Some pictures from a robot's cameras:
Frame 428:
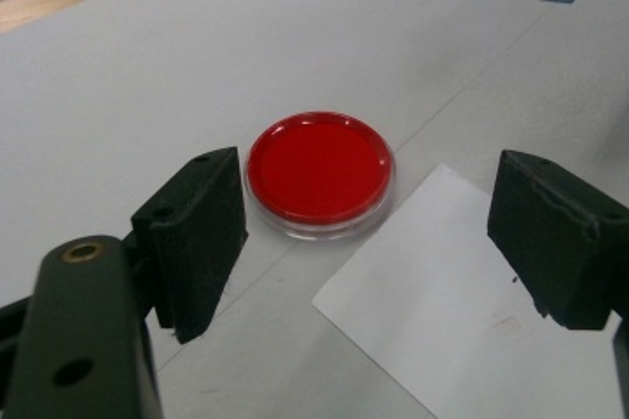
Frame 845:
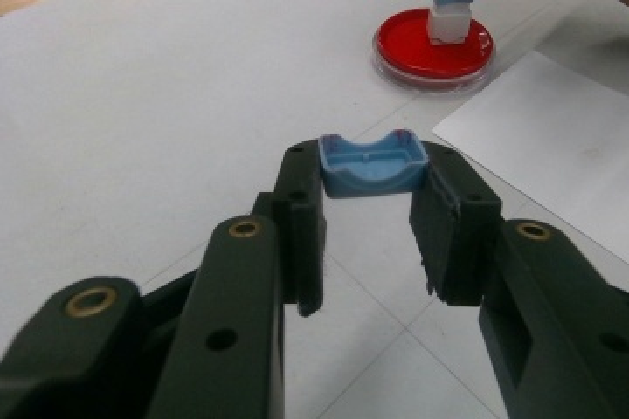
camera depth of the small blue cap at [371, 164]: 8.6 centimetres
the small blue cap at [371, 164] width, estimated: 1.2 centimetres
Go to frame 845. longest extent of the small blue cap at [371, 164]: 2.4 centimetres
